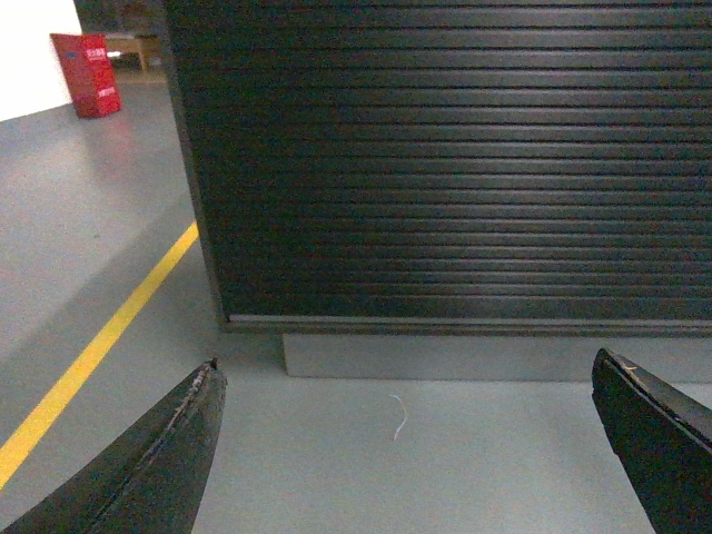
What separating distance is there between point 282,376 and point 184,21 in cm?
62.4

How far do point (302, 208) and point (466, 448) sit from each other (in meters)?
0.48

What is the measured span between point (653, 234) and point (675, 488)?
710mm

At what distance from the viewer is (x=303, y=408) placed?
0.83m

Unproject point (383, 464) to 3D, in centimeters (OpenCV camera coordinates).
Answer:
(2.8, 30.8, 73.4)

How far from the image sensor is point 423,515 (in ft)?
2.16

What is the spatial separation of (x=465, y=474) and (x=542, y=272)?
34.7 centimetres

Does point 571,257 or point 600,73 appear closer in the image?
point 600,73

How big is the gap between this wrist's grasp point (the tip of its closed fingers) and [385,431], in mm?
733

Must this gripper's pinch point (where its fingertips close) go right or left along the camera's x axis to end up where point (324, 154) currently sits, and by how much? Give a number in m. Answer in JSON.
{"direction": "left", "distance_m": 0.068}

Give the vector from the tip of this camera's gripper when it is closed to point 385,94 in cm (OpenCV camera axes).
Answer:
(1.7, -26.7, 49.3)

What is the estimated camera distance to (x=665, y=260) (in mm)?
688

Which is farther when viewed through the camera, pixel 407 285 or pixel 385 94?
pixel 407 285

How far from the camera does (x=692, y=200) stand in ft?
2.09

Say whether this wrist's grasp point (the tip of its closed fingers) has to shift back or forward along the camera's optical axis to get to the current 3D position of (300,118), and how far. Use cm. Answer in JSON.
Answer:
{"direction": "forward", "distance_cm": 50.7}

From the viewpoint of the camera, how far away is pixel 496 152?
624 millimetres

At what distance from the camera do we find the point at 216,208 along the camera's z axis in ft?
2.18

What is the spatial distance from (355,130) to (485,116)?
177mm

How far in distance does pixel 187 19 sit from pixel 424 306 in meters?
0.53

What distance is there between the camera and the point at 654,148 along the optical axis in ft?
2.00

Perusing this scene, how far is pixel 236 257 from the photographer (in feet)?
2.31

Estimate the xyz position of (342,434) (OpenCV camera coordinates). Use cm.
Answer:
(-4.2, 27.4, 78.1)

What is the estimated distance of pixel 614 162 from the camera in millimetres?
621

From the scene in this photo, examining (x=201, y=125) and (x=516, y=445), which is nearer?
(x=201, y=125)

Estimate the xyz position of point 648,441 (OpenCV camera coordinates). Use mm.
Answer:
(52, 30, 82)
